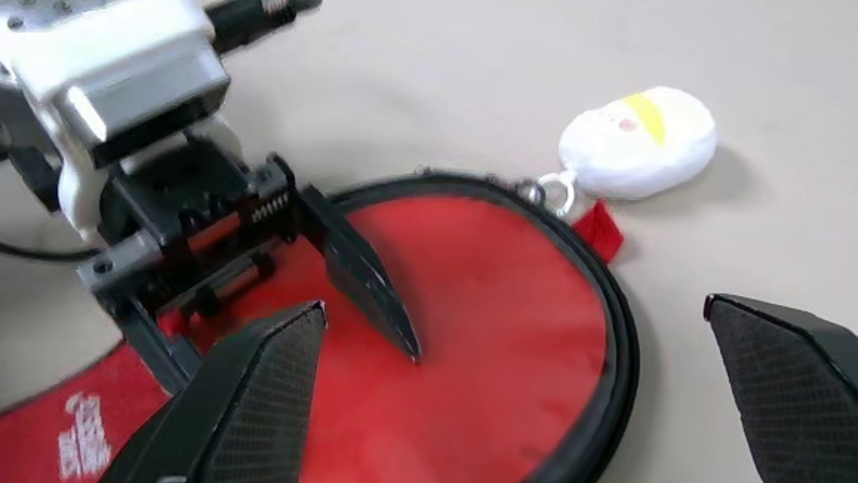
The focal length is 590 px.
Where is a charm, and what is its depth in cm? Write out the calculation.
Pixel: (637, 142)
Edge pixels: (571, 169), (713, 121)
Size in the image = √((713 - 571)² + (169 - 121)²) = 150 px
Actual size ≈ 6.5 cm
Distance from the camera = focal length × actual size / size in the image = 590 × 6.5 / 150 = 25.6 cm
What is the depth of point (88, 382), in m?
0.22
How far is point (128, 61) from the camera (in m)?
0.14
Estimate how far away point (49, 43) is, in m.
0.13
